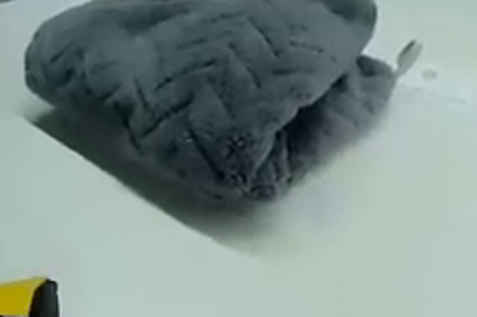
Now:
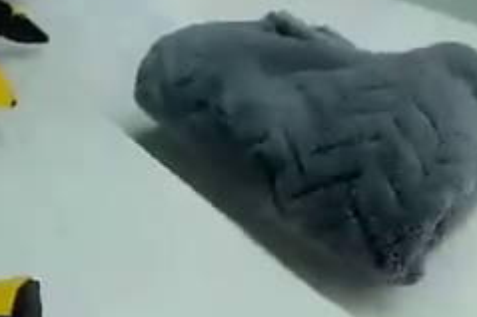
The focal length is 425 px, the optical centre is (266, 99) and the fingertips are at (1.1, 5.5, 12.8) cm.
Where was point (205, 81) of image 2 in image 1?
[72, 51]
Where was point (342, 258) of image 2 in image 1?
[187, 181]
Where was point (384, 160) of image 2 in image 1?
[214, 80]
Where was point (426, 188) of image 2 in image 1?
[260, 99]
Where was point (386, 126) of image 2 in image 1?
[220, 51]
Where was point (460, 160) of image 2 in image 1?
[308, 70]
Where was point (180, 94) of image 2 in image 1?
[55, 69]
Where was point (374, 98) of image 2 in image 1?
[212, 29]
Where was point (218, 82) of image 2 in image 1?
[81, 49]
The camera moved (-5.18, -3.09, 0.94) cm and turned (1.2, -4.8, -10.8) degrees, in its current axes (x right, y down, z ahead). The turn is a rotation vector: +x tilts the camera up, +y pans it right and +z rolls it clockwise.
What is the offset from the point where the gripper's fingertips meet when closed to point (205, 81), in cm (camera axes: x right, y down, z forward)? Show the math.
In image 1: (72, 51)
Lens distortion: too large to triangulate
Estimated depth ≈ 22.0 cm
Right of the camera = (x - centre x) * depth / focal length = (205 - 266) * 22.0 / 425 = -3.2 cm
Down from the camera = (y - centre y) * depth / focal length = (81 - 99) * 22.0 / 425 = -0.9 cm
Offset = (right, down, depth) - fingertips = (-3.2, -0.9, 22.0) - (1.1, 5.5, 12.8) = (-4.3, -6.4, 9.2) cm
Would the fingertips close on that exact spot? no
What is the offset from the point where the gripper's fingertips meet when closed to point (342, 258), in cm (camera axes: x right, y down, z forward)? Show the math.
In image 1: (187, 181)
Lens distortion: large, but it mostly cancels out here
With the camera's turn undone = (187, 181) rotated by (-1.2, 4.8, 10.8) degrees = (208, 176)
Shift in x = 208 - 342 = -134 px
Pixels from centre = 208 - 266 = -58 px
Depth = (focal length * move right - pixels from centre * move ahead) / shift = (425 * (-5.18) - (-58) * 0.94) / (-134) = (-2201.5 - (-54.52)) / (-134) = -2146.98 / (-134) = 16.0 cm
Right of the camera ≈ 3.0 cm
Down from the camera ≈ 6.4 cm
Offset = (right, down, depth) - fingertips = (3.0, 6.4, 16.0) - (1.1, 5.5, 12.8) = (1.9, 0.9, 3.2) cm
Would the fingertips close on that exact spot? no
